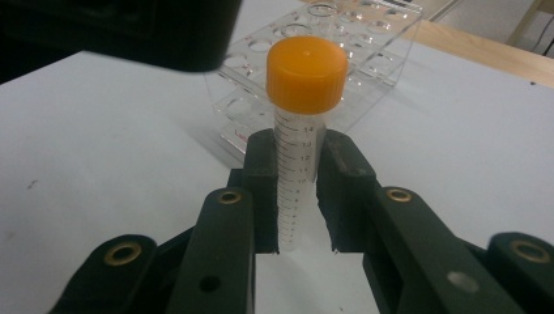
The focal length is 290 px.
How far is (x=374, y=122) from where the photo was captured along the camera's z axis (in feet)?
0.80

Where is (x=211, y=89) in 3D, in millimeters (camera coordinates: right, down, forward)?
(-46, -47, 201)

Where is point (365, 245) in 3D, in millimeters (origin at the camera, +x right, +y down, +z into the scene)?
(25, 25, 80)

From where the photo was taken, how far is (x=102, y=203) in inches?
7.83

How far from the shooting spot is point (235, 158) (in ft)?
0.73

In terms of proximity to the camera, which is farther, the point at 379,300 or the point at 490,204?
the point at 490,204

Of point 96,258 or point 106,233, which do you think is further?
point 106,233

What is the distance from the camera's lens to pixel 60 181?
211mm

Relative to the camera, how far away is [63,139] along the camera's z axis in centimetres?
23.8

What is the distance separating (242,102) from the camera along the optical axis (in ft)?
0.60

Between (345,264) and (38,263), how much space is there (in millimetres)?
188

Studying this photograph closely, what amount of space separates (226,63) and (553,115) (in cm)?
27.8

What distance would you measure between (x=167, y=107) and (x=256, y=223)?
8.49 inches

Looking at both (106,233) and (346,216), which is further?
(106,233)

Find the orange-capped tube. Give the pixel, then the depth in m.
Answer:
[301,131], 0.074 m

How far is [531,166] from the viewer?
21.1 centimetres

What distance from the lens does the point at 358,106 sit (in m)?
0.25

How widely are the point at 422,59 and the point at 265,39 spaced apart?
0.19 m
